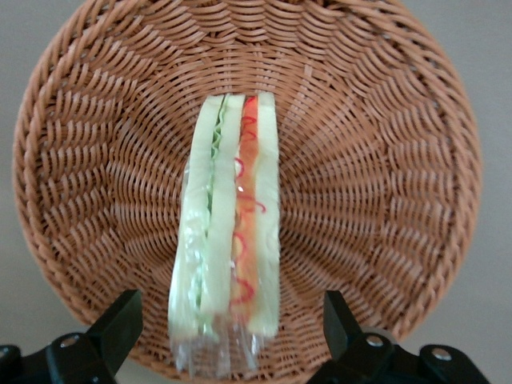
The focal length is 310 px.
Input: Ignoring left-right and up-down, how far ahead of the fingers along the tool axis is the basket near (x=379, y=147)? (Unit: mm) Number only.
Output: 74
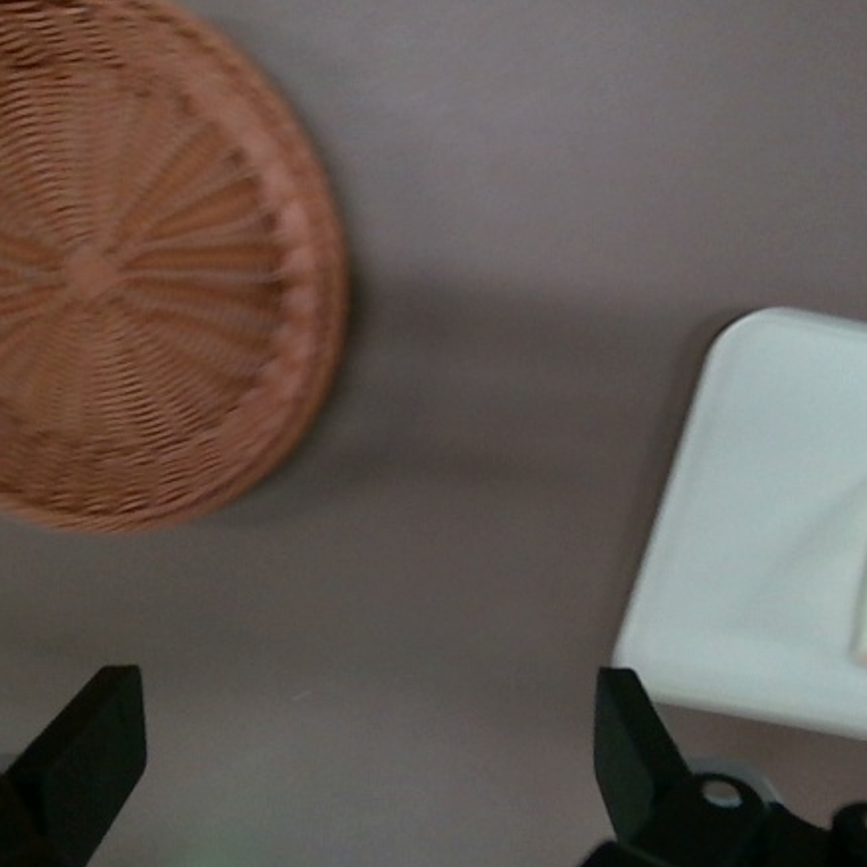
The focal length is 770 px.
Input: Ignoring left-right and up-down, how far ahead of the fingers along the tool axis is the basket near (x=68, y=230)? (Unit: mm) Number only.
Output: 293
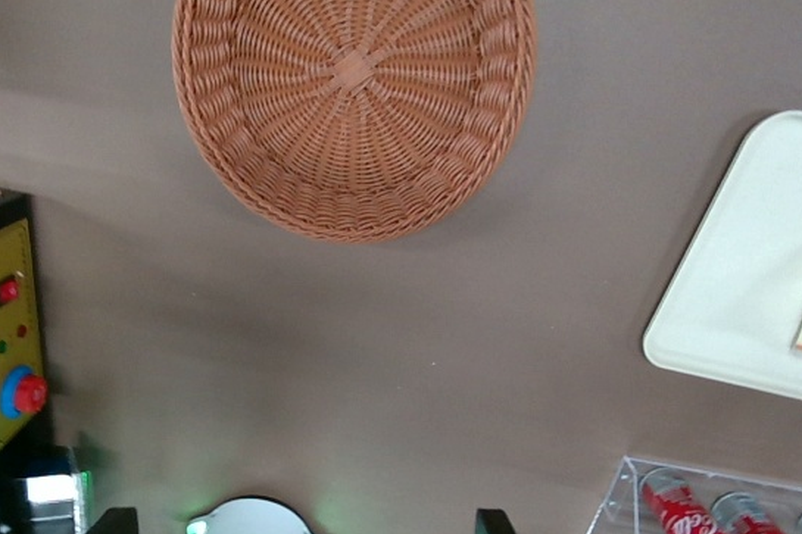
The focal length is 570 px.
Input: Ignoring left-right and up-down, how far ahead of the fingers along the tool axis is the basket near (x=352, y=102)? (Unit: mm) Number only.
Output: 387
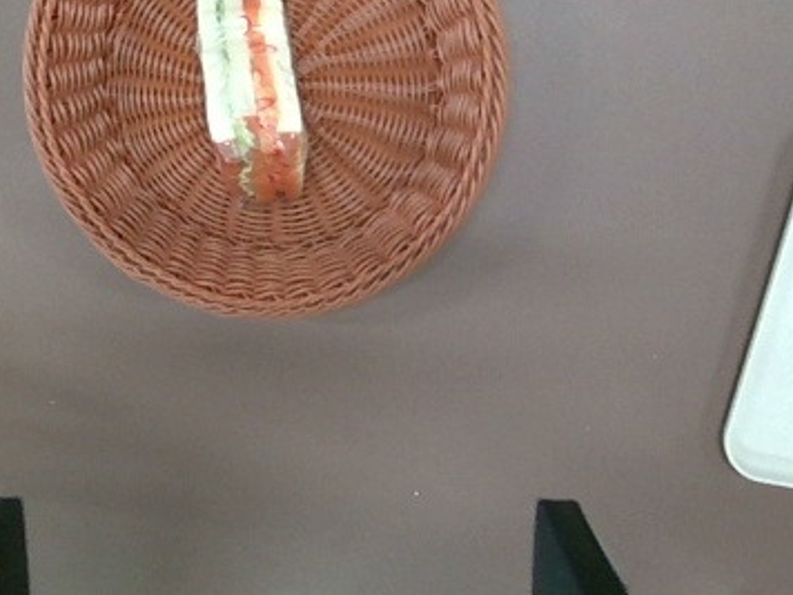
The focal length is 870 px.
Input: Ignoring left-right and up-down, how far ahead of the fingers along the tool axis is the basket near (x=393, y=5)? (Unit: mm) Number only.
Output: 416
